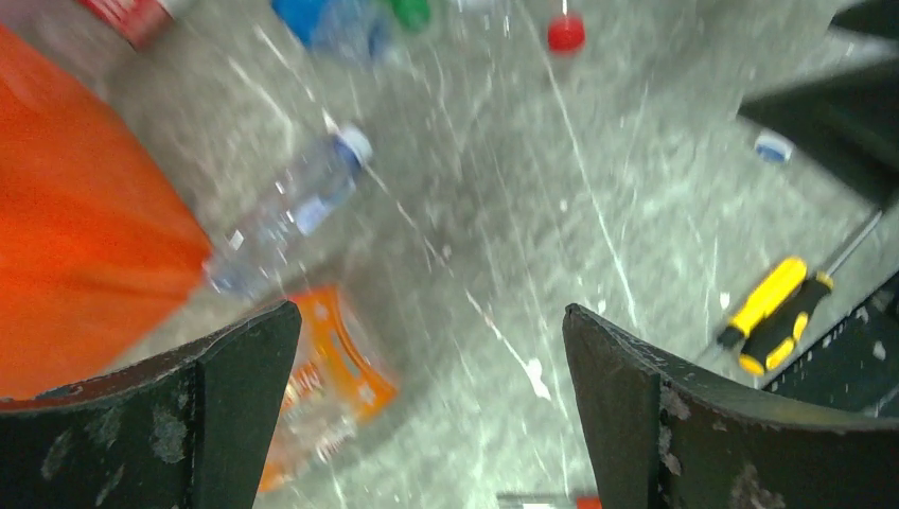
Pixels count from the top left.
[request] If a card slides sideways across the lens and the red cap near [566, 34] is still visible after the bottle near [313, 186] is hidden, which side did the card come from, right or left?
[reply] Left.
[request] On the horizontal interval spanning the centers of the red cap near [566, 34] and the bottle near [313, 186], which end, right or left, is the bottle near [313, 186] at?
[reply] Left.
